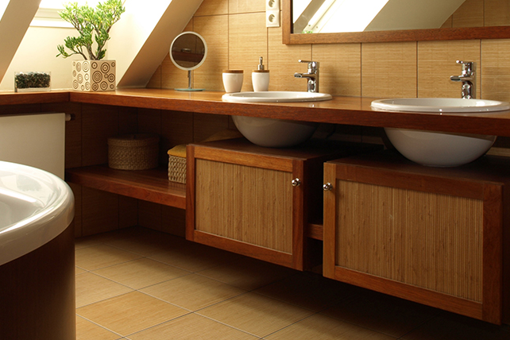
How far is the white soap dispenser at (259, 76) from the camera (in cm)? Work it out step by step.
Opposite edges: (261, 56), (261, 91)
Physical size ~ 15.9 cm
Size in pixels = 91 - 56 = 35 px
Focal length ~ 640 px
Distance = focal length * physical size / size in pixels = 640 * 15.9 / 35 = 290.7 cm
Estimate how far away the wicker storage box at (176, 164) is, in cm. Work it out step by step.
Opposite edges: (178, 145), (178, 183)
Physical size ~ 18.6 cm
Size in pixels = 183 - 145 = 38 px
Distance = focal length * physical size / size in pixels = 640 * 18.6 / 38 = 313.3 cm
